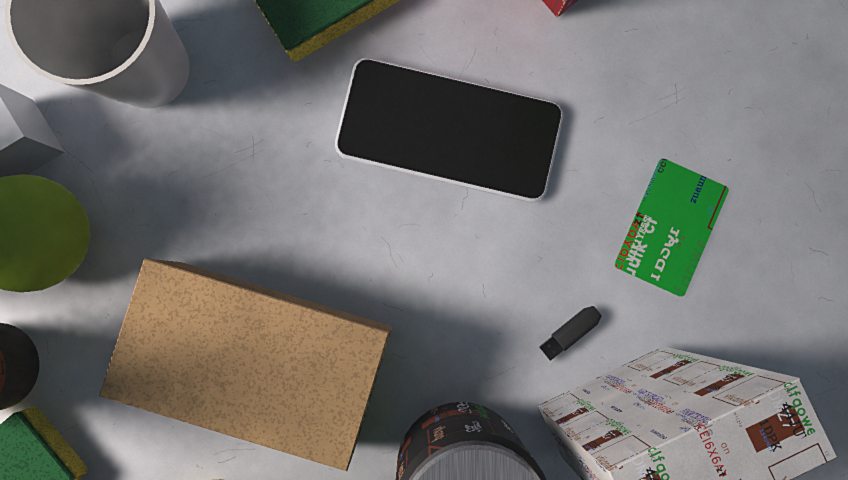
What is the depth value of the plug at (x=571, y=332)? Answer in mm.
490 mm
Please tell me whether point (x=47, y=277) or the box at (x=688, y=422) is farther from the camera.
Point (x=47, y=277)
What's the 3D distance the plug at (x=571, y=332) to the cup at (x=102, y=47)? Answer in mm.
379 mm
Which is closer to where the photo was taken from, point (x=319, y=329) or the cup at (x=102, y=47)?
Point (x=319, y=329)
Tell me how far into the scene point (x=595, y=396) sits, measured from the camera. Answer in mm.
450 mm
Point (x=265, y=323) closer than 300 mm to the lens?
No
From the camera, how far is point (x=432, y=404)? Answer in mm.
495 mm
